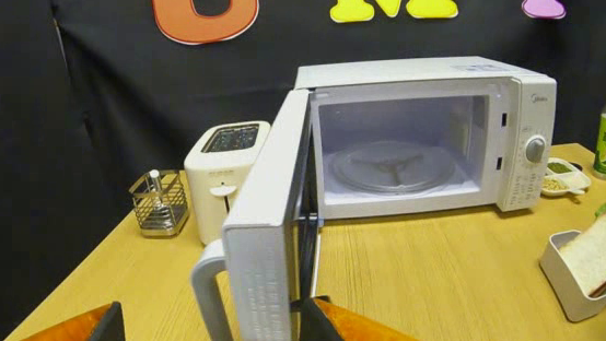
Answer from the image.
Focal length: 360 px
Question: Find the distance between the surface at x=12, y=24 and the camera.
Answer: 529 mm

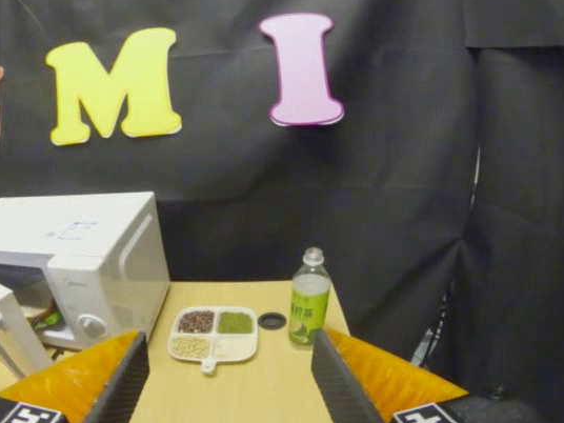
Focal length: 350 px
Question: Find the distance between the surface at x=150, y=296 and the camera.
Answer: 576 mm

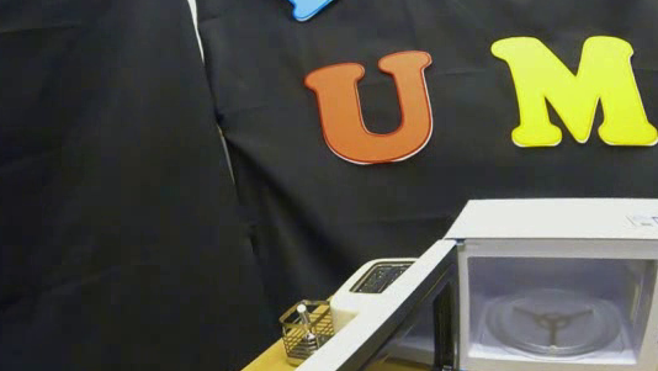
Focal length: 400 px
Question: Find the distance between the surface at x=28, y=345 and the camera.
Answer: 611 mm

